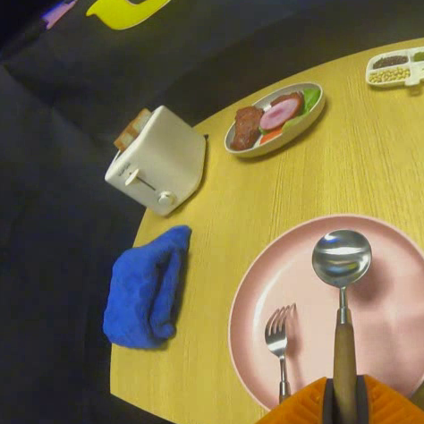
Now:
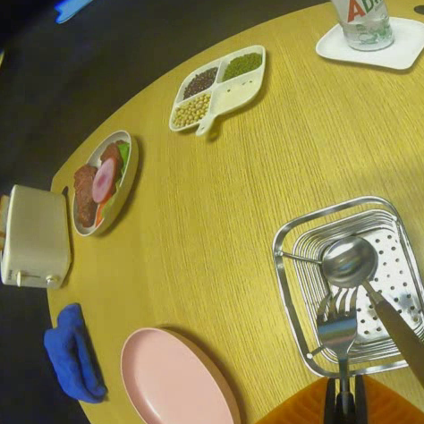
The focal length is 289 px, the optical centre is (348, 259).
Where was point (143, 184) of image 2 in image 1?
[327, 120]
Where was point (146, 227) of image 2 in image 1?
[332, 150]
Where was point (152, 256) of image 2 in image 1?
[338, 172]
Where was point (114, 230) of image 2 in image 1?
[273, 157]
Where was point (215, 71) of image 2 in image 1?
[403, 56]
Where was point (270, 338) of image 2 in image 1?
out of view
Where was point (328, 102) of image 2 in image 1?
out of view
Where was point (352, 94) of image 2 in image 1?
out of view
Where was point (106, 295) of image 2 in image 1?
[242, 216]
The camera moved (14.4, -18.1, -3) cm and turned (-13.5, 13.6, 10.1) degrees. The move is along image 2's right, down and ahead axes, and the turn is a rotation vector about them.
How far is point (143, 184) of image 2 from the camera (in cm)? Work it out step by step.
In image 1: (327, 120)
Lens distortion: too large to triangulate
Estimated depth ≈ 33.8 cm
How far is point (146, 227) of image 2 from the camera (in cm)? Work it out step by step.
In image 1: (332, 150)
Lens distortion: too large to triangulate
Estimated depth ≈ 32.5 cm
